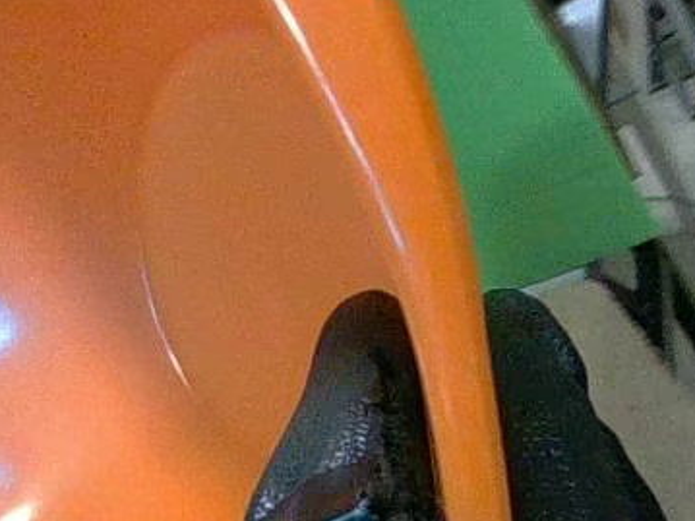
<question>Find the orange bowl and give the pixel.</question>
<answer>(76, 227)</answer>
